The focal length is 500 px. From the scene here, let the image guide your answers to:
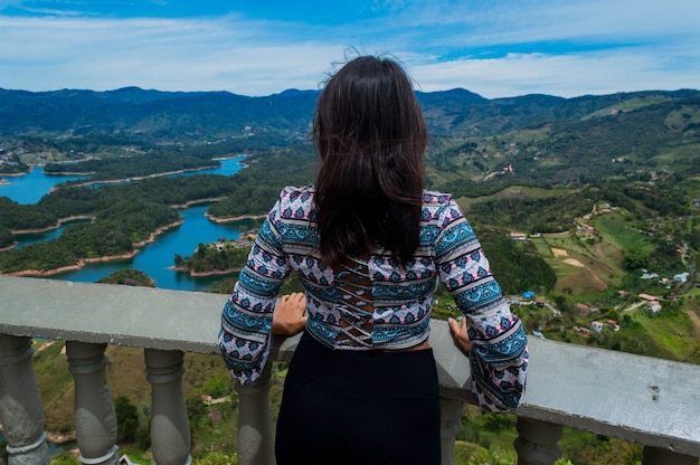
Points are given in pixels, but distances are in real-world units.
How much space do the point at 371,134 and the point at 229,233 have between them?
46348 millimetres

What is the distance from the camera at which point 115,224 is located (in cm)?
4306

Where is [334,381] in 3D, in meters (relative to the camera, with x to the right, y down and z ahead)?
(-0.03, 0.29, 0.99)

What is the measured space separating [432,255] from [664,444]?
540mm

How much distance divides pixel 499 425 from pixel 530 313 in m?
11.2

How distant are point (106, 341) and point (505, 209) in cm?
5318

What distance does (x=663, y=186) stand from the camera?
5609 cm

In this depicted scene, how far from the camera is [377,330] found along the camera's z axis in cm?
97

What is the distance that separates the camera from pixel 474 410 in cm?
1560

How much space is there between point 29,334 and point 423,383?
3.26ft

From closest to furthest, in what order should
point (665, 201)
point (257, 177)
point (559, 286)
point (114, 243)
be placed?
1. point (559, 286)
2. point (114, 243)
3. point (665, 201)
4. point (257, 177)

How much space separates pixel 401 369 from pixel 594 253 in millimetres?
39401

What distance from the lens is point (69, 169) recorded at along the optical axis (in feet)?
258

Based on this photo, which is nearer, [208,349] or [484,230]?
[208,349]

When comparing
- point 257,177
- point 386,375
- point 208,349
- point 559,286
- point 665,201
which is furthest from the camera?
point 257,177

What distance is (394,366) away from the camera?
0.97m

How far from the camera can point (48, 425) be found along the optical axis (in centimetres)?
1115

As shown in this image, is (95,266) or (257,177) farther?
(257,177)

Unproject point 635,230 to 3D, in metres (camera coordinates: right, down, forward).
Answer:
(23.23, -0.14, 40.72)

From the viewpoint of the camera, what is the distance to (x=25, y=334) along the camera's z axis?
126 centimetres

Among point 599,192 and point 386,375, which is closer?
point 386,375

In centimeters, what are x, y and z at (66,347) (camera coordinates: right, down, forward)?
(-72, 29, 127)

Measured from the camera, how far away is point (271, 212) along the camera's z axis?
99cm
